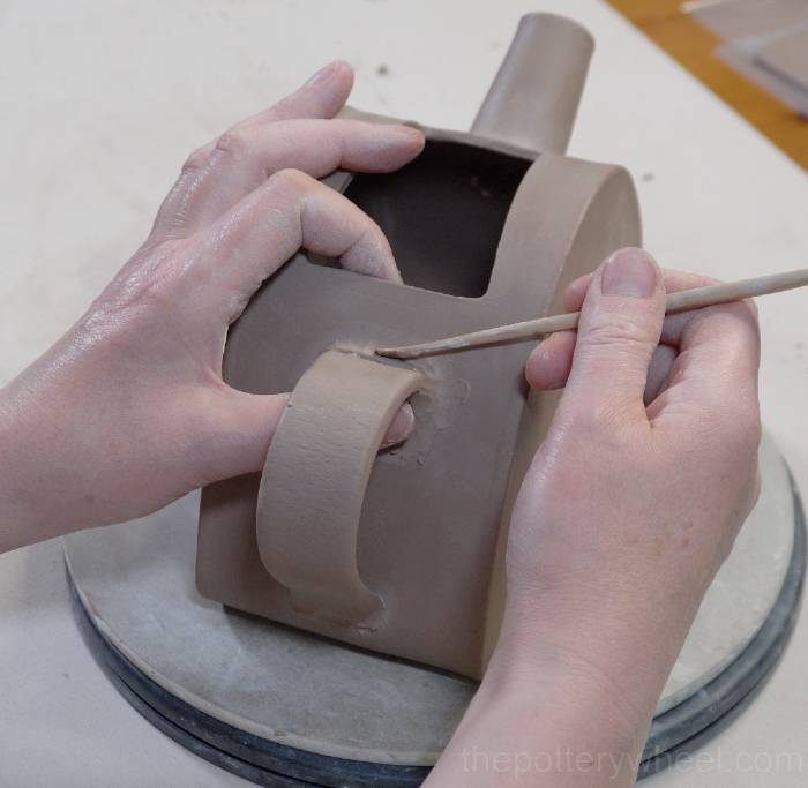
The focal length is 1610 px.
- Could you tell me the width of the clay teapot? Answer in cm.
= 10.2
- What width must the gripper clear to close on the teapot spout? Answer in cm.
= 3.4
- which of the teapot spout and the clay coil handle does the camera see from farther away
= teapot spout
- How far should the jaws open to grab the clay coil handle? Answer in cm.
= 3.1
